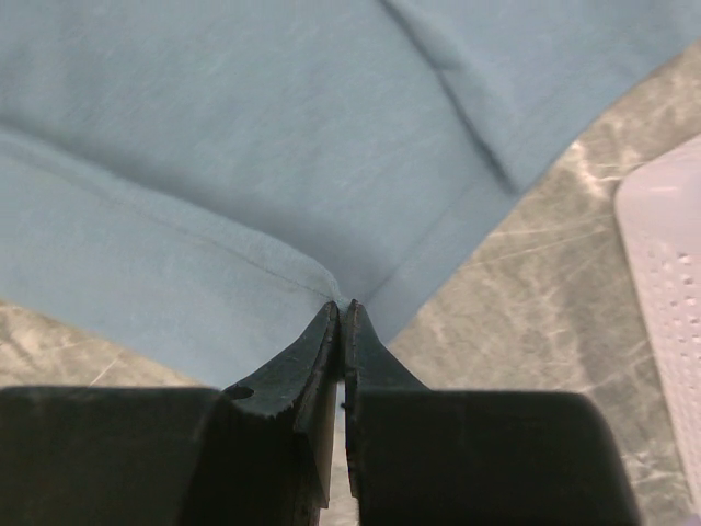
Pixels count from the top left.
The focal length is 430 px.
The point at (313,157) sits 19.2 cm from the camera.
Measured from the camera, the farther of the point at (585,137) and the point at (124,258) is the point at (585,137).
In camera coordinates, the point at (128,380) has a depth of 20.7 cm.
